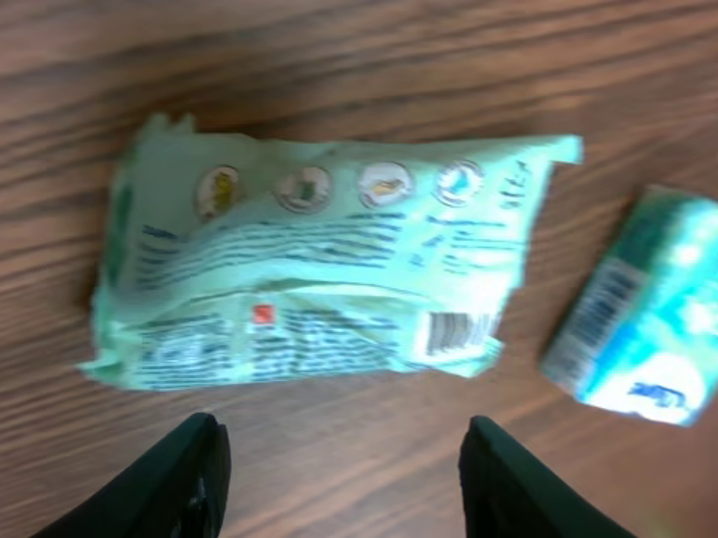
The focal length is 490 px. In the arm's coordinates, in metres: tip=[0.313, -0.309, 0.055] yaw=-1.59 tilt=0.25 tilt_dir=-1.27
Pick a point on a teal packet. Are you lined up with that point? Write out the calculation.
Teal packet: pixel (700, 271)
Spot straight below the gripper: (300, 351)
Gap right in the picture ~ 0.124 m
Gap up in the picture ~ 0.013 m
Picture right, in the arm's axes = (cos(yaw), sin(yaw)) = (cos(-1.59), sin(-1.59)) = (-0.019, -1.000)
Picture up, in the arm's axes = (-sin(yaw), cos(yaw)) = (1.000, -0.019)
Move = gap right * picture right + gap up * picture up = 0.124 * (-0.019, -1.000) + 0.013 * (1.000, -0.019) = (0.011, -0.124) m
Target = tip + move = (0.313, -0.309) + (0.011, -0.124) = (0.324, -0.433) m
Distance to move = sqrt(0.011**2 + (-0.124)**2) = 0.124 m
Lined up (within 0.02 m)? 0.124 >= 0.02, so no
